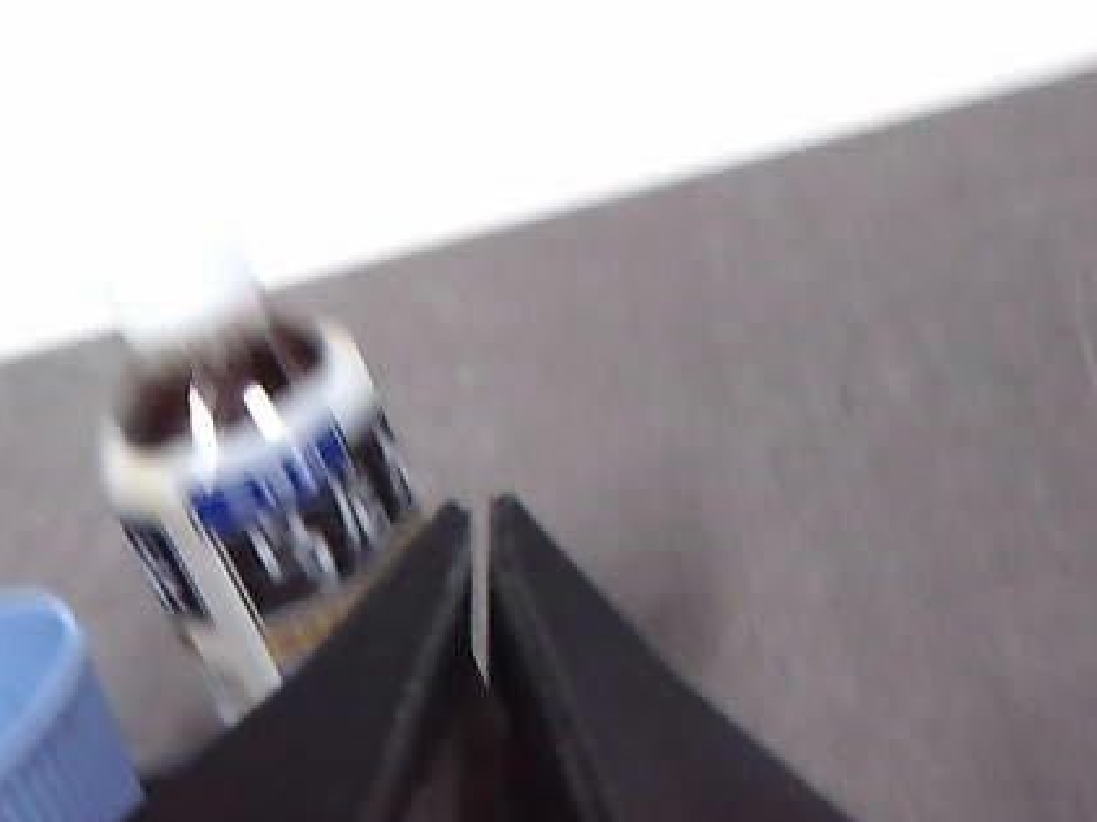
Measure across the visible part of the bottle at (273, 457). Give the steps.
Actual size ≈ 5.9 cm
Edges: (126, 531), (379, 405)
Size in pixels = sqrt((379 - 126)^2 + (531 - 405)^2) = 283 px
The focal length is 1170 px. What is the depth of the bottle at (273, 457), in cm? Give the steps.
Depth = focal length * actual size / size in pixels = 1170 * 5.9 / 283 = 24.4 cm
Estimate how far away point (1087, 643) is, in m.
0.340
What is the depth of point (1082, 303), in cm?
49.5
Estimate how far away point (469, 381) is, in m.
0.591
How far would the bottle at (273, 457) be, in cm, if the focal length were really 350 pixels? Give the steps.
Depth = focal length * actual size / size in pixels = 350 * 5.9 / 283 = 7.3 cm
